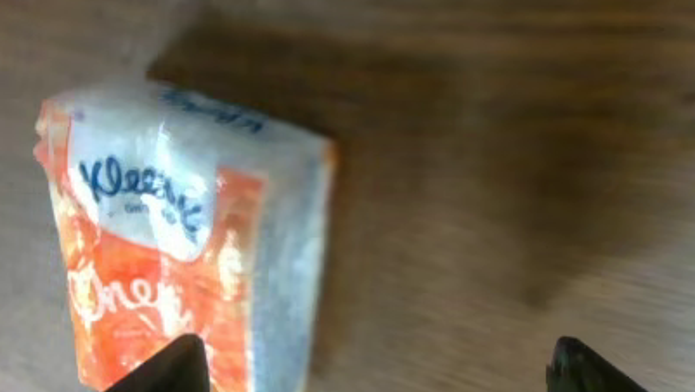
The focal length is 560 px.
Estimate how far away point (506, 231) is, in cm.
10.3
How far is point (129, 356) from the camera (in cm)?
12.2
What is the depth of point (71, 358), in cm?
18.9
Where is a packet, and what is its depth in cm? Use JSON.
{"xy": [189, 181], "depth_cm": 9.7}
